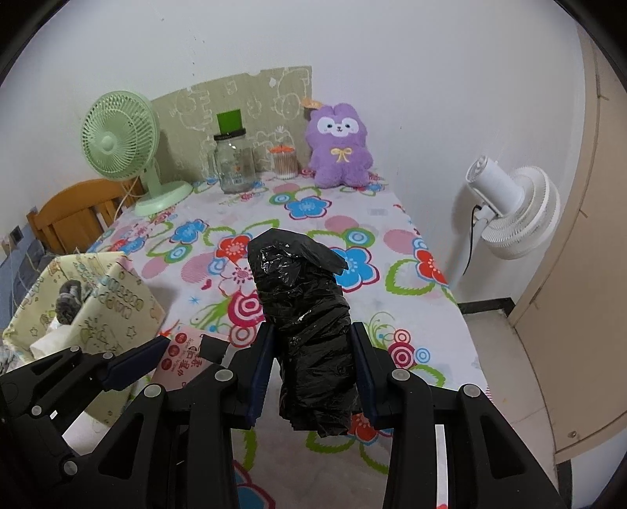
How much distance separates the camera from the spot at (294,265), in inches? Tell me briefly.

The depth of the spot at (294,265) is 4.5 in.

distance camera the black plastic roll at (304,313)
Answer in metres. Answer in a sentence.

The camera is separated from the black plastic roll at (304,313) by 0.110 m.

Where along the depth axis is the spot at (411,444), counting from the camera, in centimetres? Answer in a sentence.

From where the picture was taken, the spot at (411,444) is about 4.6 cm away.

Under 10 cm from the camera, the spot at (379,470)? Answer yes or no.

No.

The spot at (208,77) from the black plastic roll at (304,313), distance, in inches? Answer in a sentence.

The 3D distance between the spot at (208,77) and the black plastic roll at (304,313) comes to 25.6 in.

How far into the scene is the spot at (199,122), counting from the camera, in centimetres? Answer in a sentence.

The camera sees the spot at (199,122) at a depth of 50.9 cm.

